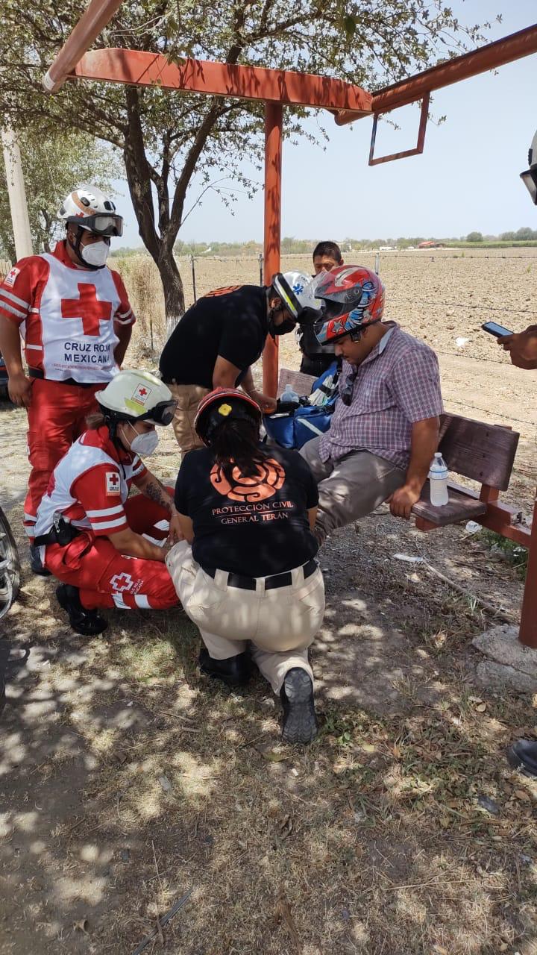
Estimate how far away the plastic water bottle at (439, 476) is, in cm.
343.8
